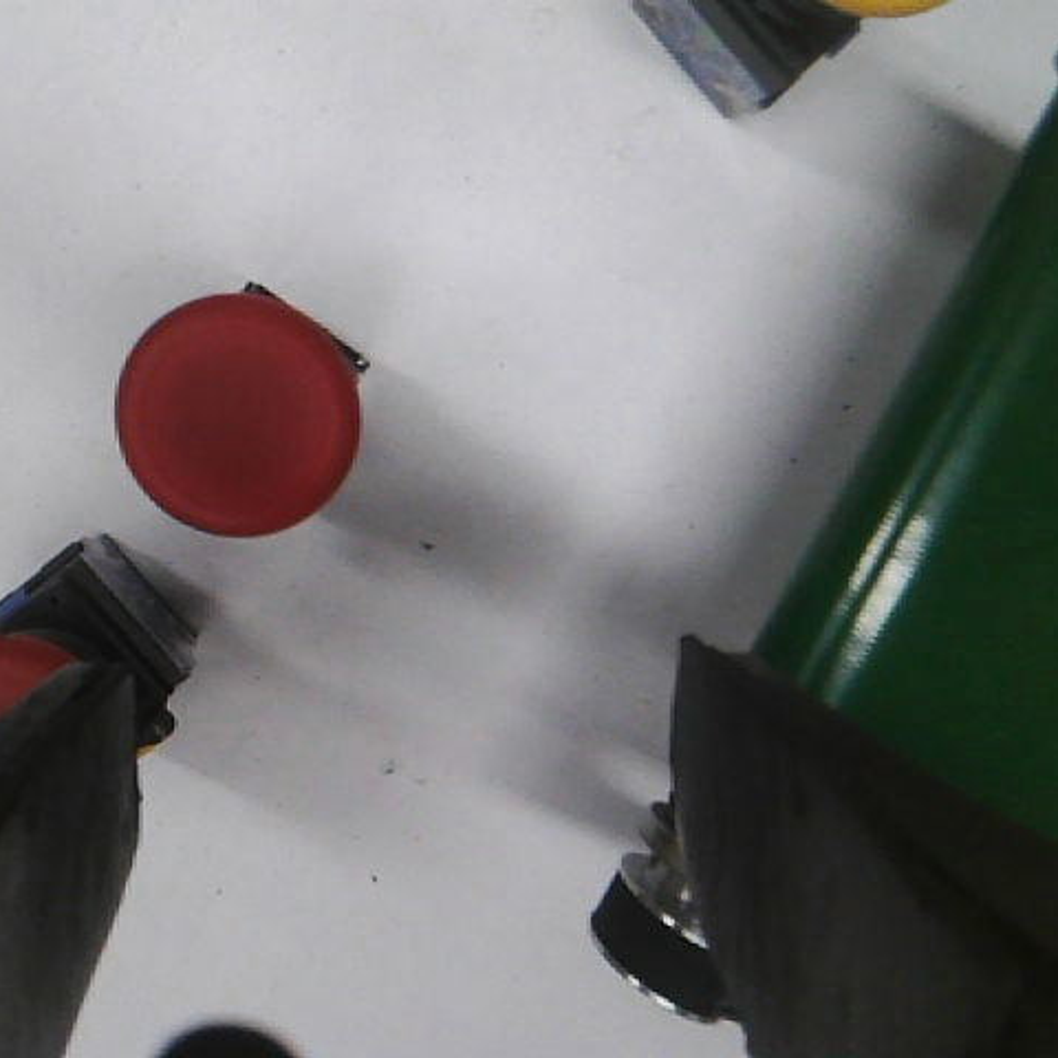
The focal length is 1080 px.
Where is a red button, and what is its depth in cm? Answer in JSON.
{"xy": [236, 391], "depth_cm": 16.8}
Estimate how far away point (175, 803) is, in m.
0.254
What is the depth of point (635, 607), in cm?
25.3
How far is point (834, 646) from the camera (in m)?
0.184
